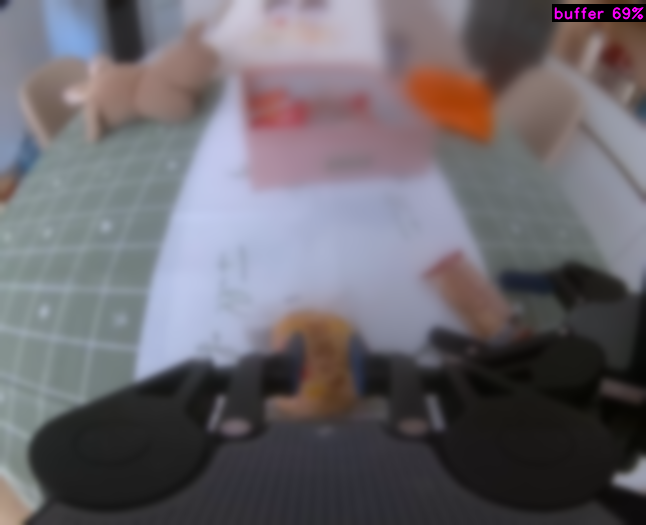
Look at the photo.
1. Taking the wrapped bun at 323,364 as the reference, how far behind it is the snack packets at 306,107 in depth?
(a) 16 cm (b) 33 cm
(a) 16 cm
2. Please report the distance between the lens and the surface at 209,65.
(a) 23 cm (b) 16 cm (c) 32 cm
(c) 32 cm
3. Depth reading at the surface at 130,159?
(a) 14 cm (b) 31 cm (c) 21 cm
(b) 31 cm
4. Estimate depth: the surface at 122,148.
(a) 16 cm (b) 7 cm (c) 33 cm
(c) 33 cm
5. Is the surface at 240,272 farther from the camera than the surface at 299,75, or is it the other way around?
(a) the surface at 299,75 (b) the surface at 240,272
(a) the surface at 299,75
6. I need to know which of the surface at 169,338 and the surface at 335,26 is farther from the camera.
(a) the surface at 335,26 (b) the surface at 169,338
(a) the surface at 335,26
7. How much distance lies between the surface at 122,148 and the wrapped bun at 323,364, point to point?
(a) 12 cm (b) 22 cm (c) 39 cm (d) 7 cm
(c) 39 cm
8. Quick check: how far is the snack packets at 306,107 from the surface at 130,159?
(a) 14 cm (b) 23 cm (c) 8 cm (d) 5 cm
(b) 23 cm
